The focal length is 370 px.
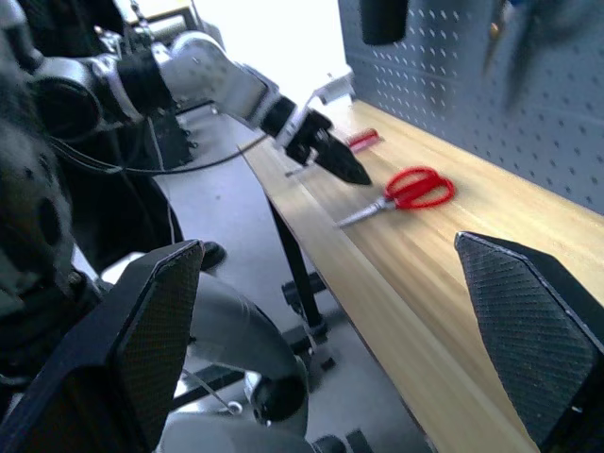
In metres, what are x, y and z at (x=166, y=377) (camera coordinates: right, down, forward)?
(-0.027, 0.031, 0.077)

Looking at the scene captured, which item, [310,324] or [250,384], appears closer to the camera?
[250,384]

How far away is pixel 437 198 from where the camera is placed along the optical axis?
48.0 cm

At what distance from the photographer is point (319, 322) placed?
109.9cm

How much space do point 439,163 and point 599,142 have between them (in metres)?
0.20

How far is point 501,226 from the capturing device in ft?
1.35

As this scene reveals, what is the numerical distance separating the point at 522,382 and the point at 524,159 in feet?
1.53

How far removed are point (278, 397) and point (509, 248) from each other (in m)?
0.59

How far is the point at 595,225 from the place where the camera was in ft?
1.26

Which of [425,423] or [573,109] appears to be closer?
[425,423]

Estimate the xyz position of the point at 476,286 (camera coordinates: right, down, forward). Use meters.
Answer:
(0.046, 0.015, 0.094)

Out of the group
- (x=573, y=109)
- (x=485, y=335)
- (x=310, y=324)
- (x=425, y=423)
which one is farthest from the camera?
(x=310, y=324)

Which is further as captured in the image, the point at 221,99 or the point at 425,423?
the point at 221,99

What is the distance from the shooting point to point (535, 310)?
70mm

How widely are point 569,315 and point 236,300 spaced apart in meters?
0.48

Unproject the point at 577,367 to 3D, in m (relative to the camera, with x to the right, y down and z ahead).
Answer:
(0.046, 0.023, 0.061)

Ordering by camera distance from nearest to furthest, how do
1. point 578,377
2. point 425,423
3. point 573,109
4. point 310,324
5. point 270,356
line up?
point 578,377
point 425,423
point 573,109
point 270,356
point 310,324

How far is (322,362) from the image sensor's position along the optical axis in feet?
3.36

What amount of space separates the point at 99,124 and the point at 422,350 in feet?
1.24

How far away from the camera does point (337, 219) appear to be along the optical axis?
0.49 metres

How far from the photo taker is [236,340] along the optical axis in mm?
510

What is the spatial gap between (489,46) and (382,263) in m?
0.28

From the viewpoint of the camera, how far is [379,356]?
32.5cm
